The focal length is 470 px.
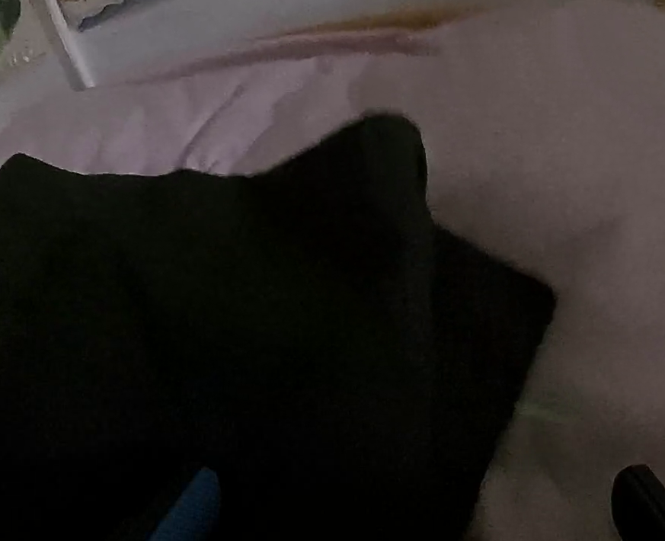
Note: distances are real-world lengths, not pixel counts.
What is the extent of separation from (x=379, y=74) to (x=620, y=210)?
221mm

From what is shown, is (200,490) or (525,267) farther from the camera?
(525,267)

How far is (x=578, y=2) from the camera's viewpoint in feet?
0.810

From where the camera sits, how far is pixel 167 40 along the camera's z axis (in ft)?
1.596

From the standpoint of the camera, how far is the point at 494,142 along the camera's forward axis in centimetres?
17.2

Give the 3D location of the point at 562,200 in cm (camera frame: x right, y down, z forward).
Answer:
(7.2, -2.4, 13.3)

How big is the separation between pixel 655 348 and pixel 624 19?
0.218 m

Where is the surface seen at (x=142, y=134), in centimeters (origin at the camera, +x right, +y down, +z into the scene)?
(-15.8, -11.2, 34.5)

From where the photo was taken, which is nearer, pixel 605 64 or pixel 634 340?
pixel 634 340

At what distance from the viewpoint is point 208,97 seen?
1.144 feet

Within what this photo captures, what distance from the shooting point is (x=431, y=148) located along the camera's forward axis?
0.197 meters

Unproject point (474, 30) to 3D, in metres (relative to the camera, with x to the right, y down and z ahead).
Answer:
(0.092, -0.174, 0.287)

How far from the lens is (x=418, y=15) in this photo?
1.243 feet

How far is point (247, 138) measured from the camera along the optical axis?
30.1cm

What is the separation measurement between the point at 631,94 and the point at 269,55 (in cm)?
31.2

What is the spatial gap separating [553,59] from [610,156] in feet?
0.312

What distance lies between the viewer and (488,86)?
205 millimetres

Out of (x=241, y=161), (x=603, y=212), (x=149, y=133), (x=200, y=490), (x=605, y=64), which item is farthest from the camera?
(x=149, y=133)

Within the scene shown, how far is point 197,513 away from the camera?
88 mm

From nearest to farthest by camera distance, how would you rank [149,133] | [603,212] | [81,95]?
[603,212] < [149,133] < [81,95]

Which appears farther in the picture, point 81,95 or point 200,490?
point 81,95

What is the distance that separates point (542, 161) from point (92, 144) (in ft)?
1.158
